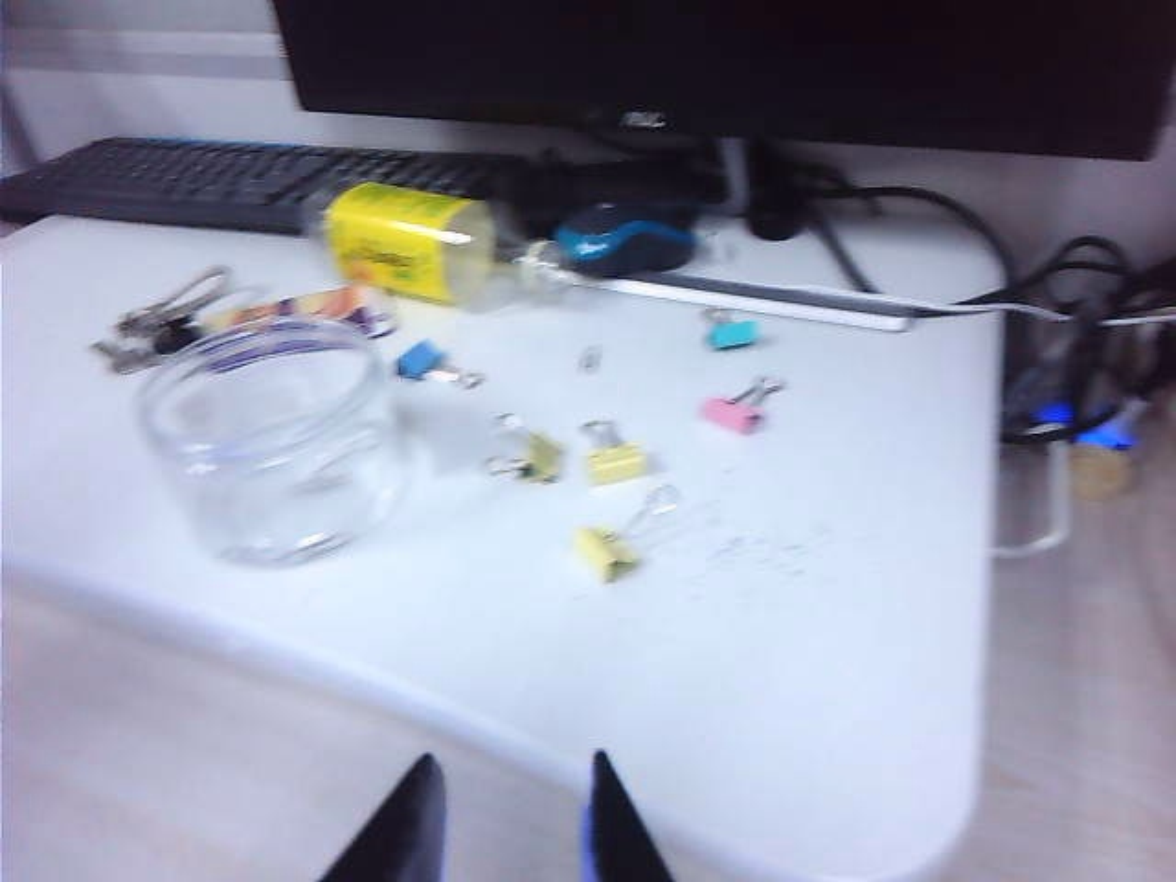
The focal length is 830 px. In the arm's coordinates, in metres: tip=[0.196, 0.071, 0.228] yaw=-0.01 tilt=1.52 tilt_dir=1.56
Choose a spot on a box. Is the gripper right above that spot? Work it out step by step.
Box: pixel (278, 441)
Spot straight below the gripper: below the image
Error right in the image ≈ -0.136 m
Error up in the image ≈ 0.231 m
Image right, in the arm's axes = (cos(yaw), sin(yaw)) = (cos(-0.01), sin(-0.01)) = (1.000, -0.010)
Image up, in the arm's axes = (-sin(yaw), cos(yaw)) = (0.010, 1.000)
Move = error right * image right + error up * image up = -0.136 * (1.000, -0.010) + 0.231 * (0.010, 1.000) = (-0.134, 0.232) m
Target = tip + move = (0.196, 0.071) + (-0.134, 0.232) = (0.062, 0.303) m
Length of the move = sqrt((-0.134)^2 + 0.232^2) = 0.268 m
Lined up (within 0.02 m)? 0.268 >= 0.02, so no
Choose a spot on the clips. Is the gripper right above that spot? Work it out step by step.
Clips: pixel (537, 456)
Spot straight below the gripper: below the image
Error right in the image ≈ -0.033 m
Error up in the image ≈ 0.266 m
Image right, in the arm's axes = (cos(yaw), sin(yaw)) = (cos(-0.01), sin(-0.01)) = (1.000, -0.010)
Image up, in the arm's axes = (-sin(yaw), cos(yaw)) = (0.010, 1.000)
Move = error right * image right + error up * image up = -0.033 * (1.000, -0.010) + 0.266 * (0.010, 1.000) = (-0.030, 0.266) m
Target = tip + move = (0.196, 0.071) + (-0.030, 0.266) = (0.166, 0.337) m
Length of the move = sqrt((-0.030)^2 + 0.266^2) = 0.268 m
Lined up (within 0.02 m)? 0.268 >= 0.02, so no
